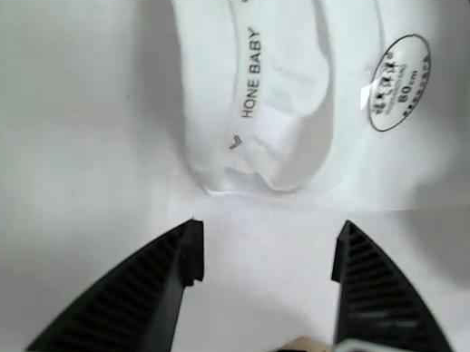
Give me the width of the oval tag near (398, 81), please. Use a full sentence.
In reality, the oval tag near (398, 81) is 2 cm wide.

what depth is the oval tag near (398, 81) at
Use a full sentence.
Relative to the camera, the oval tag near (398, 81) sits at a depth of 15 cm.

